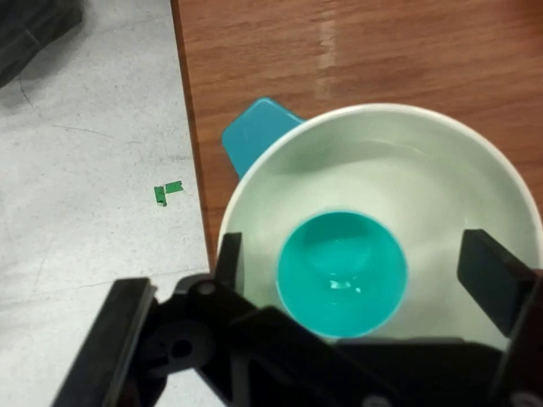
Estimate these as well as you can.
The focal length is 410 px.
Q: Give me the range from the camera to the pot @ 503,169.
[1] 41.8 inches [2] 6.0 inches [3] 21.9 inches [4] 11.4 inches
A: 2
Q: distance from camera to point 468,70?
[1] 17.8 inches [2] 8.2 inches
A: 2
Q: In this photo, does point 60,309 lie less than 60 inches from the point the shot was taken from?
[1] No [2] Yes
A: 2
Q: Find the depth of point 22,255.
[1] 42.1 inches [2] 27.5 inches [3] 64.4 inches
A: 1
